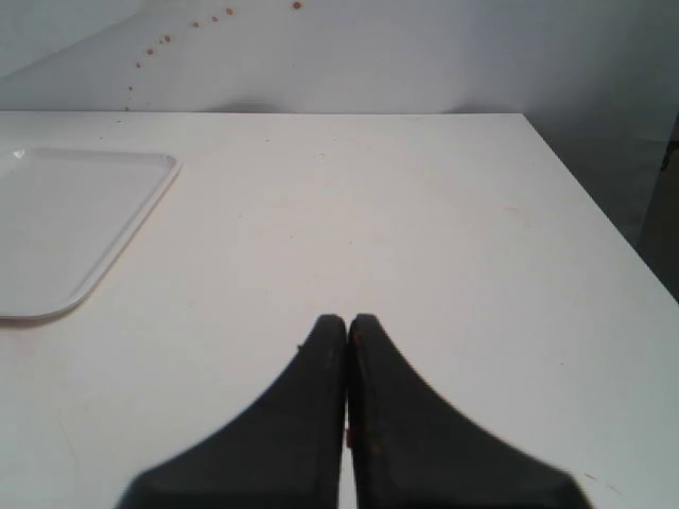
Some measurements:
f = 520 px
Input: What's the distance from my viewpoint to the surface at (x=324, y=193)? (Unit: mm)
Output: about 535 mm
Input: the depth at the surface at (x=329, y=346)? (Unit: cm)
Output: about 9.8 cm
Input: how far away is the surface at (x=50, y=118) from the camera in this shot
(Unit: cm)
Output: about 69.4 cm
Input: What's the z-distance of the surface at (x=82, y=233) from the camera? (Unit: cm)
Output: about 46.5 cm
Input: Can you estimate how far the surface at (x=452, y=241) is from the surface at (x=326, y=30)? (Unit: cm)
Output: about 35.1 cm
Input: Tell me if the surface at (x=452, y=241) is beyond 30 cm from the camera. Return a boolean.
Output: true
